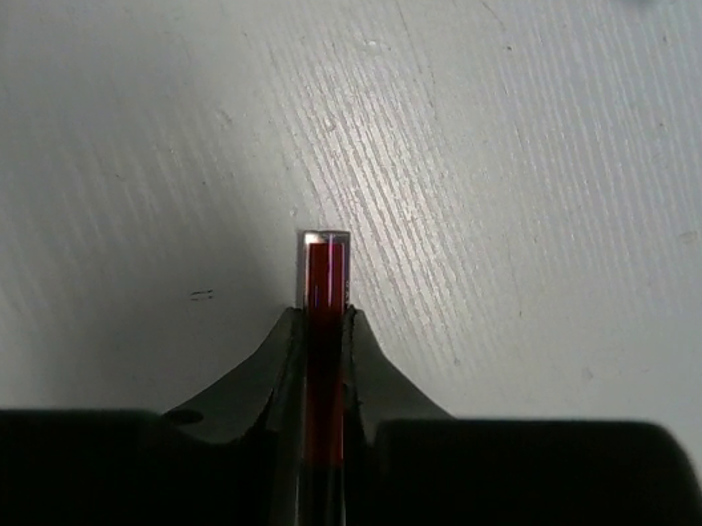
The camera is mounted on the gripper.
Input: Not the pixel distance, the real one: how far is the spot at column 36, row 292 from the spot at column 205, row 145? Round it. Reply in plain English.
Output: About 6 cm apart.
Input: Could you tell me how far apart the spot at column 241, row 182 and the spot at column 529, row 169 really are? Round it. Reply in plain English.
Output: Close to 8 cm.
Input: Can you tell how far the spot at column 241, row 182 is from the camera? Round it. Reply in plain English.
Output: Close to 14 cm.
Input: Checking: how far is the spot at column 153, row 43 from my camera right now? Round it. Reply in plain English.
Output: Maybe 14 cm.
Input: how far between the spot at column 477, row 207 and the spot at column 565, row 348
Round it. Reply in plain English.
Output: My estimate is 5 cm.
Input: Depth to the spot at column 477, row 207, please. Round it. Reply in plain English.
Output: Close to 15 cm.
Input: How far away from the viewer does the spot at column 36, row 292 sit? Round it. Reply in plain English.
Output: That's 14 cm.
